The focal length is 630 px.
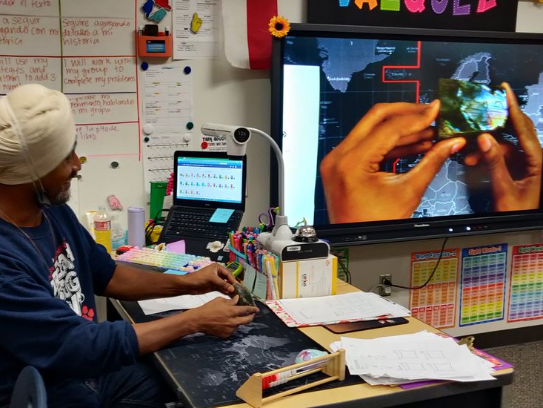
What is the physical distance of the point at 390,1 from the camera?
289cm

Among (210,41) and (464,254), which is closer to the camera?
(210,41)

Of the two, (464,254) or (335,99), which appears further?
(464,254)

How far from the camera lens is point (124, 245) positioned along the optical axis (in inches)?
106

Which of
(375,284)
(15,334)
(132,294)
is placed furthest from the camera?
(375,284)

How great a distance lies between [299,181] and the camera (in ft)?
9.18

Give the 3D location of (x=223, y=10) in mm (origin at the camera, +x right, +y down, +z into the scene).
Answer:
(-208, -834, 2728)

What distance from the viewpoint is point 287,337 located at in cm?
171

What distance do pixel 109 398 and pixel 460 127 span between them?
2066 millimetres

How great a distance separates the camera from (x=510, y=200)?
10.5 feet

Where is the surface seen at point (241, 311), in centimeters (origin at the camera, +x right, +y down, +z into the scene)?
(-8, 28, 168)

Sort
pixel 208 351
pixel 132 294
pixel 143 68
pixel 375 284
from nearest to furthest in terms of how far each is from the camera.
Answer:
pixel 208 351 < pixel 132 294 < pixel 143 68 < pixel 375 284

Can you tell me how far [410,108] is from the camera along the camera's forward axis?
293 cm

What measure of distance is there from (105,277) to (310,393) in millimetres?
787

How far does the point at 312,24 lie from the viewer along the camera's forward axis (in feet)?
8.82

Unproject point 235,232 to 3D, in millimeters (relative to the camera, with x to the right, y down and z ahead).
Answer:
(-139, 108, 2406)

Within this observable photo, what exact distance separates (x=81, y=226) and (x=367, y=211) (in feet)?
4.86

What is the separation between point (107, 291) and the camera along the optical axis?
1915mm

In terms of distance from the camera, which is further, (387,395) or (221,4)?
(221,4)

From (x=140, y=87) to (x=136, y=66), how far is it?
3.6 inches

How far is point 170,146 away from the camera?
9.21ft

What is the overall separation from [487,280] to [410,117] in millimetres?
1116

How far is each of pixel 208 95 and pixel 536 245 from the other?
6.57 feet
